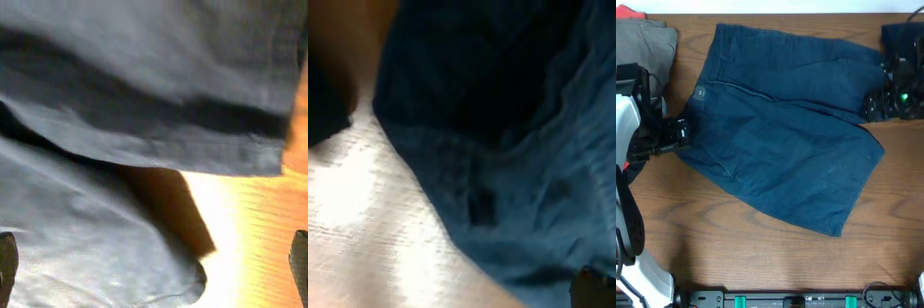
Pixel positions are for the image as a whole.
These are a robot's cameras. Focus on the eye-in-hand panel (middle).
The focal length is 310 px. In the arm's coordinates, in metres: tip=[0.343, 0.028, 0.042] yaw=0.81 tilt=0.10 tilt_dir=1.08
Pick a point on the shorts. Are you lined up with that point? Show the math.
Shorts: at (577, 153)
Where the gripper would land: (411, 198)
Gap right in the picture ≈ 0.074 m
Gap up in the picture ≈ 0.021 m
Picture right, in the arm's axes = (cos(yaw), sin(yaw)) = (cos(0.81), sin(0.81)) = (0.689, 0.724)
Picture up, in the arm's axes = (-sin(yaw), cos(yaw)) = (-0.724, 0.689)
Move = gap right × picture right + gap up × picture up = 0.074 × (0.689, 0.724) + 0.021 × (-0.724, 0.689) = (0.036, 0.068) m
New position = tip + move = (0.343, 0.028) + (0.036, 0.068) = (0.379, 0.096) m
Distance to move = √(0.036² + 0.068²) = 0.077 m
Lined up (within 0.02 m)? 0.077 ≥ 0.02, so no
